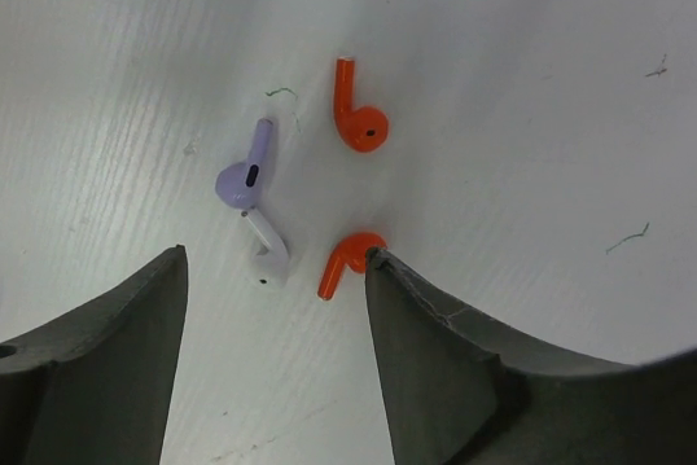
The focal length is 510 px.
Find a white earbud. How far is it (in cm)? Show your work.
Location: (270, 262)
Edge pixels: (259, 212), (277, 288)
Apparent size = √((277 − 259)² + (288 − 212)²) = 78 px
Real size ≈ 3.1 cm
Depth = focal length × real size / apparent size = 510 × 3.1 / 78 = 20.3 cm
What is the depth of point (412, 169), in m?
0.179
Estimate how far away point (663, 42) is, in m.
0.161
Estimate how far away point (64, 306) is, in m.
0.206
